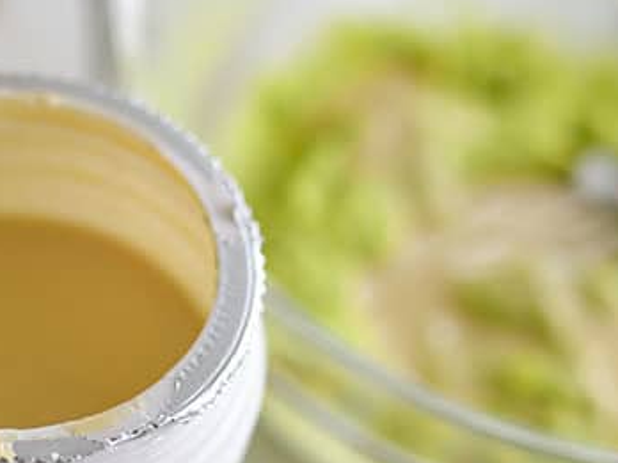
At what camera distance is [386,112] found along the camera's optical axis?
0.68 m

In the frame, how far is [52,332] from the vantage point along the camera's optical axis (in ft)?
1.42

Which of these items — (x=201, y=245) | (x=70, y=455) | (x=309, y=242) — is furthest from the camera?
(x=309, y=242)

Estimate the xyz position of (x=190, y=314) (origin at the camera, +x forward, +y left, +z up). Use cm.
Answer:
(41, 3, -2)

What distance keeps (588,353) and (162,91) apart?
0.58 feet

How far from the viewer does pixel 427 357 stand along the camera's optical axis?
0.60m

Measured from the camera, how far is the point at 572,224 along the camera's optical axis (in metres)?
0.66

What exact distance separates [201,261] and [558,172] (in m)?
0.31

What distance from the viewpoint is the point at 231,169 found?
25.2 inches

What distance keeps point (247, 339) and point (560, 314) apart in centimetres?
27

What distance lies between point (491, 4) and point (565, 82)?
59mm

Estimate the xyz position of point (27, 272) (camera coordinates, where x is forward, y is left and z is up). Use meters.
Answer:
(0.43, 0.07, -0.01)

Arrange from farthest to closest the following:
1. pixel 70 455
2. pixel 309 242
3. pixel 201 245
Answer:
pixel 309 242
pixel 201 245
pixel 70 455

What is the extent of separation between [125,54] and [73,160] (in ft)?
0.52

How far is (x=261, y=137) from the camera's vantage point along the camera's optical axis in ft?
2.18

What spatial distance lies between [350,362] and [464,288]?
0.13 metres

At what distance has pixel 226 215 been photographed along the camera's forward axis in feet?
1.24

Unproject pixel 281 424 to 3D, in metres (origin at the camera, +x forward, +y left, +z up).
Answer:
(0.56, 0.01, -0.06)

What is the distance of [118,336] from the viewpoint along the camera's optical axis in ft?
1.40

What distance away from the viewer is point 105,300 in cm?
43

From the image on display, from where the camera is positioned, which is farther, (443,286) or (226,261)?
(443,286)

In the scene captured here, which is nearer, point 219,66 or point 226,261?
point 226,261

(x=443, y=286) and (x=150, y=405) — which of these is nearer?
(x=150, y=405)
